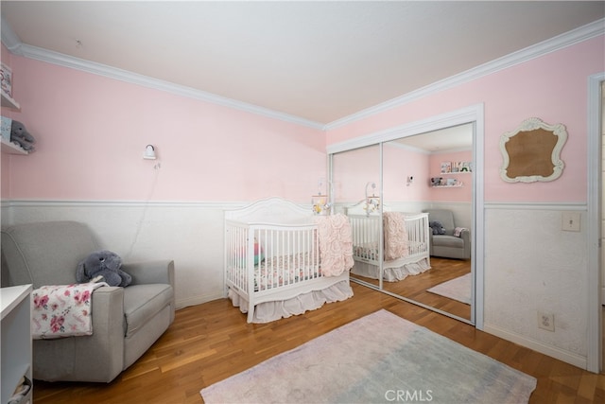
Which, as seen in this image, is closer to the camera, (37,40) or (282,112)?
(37,40)

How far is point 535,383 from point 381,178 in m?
2.15

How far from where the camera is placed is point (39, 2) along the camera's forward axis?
140 cm

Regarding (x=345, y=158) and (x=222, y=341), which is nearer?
(x=222, y=341)

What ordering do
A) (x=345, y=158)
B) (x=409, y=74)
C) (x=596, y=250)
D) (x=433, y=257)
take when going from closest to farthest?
(x=596, y=250)
(x=409, y=74)
(x=433, y=257)
(x=345, y=158)

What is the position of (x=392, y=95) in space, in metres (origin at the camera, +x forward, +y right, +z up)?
(2.62, 1.05, 1.24)

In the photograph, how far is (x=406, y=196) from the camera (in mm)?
2824

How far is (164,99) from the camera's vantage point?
93.9 inches

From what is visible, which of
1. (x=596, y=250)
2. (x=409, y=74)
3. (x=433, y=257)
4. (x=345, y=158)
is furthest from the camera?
(x=345, y=158)

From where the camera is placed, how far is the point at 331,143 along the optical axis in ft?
12.0

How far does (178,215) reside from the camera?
245cm

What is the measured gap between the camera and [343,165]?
11.8 ft

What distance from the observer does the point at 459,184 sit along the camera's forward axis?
2287mm

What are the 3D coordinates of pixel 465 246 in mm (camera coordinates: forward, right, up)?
(2273, 1639, -447)

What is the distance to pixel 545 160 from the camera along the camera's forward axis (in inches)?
68.1

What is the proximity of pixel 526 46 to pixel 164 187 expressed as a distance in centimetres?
344

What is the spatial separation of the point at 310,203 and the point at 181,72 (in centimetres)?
228

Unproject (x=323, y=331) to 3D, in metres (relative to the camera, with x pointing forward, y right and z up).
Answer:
(2.00, 0.19, -1.15)

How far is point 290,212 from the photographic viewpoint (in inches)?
121

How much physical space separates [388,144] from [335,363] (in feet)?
7.97

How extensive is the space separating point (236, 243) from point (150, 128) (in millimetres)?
1474

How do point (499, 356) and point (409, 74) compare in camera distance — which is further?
point (409, 74)

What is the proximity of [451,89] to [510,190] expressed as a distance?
1120mm
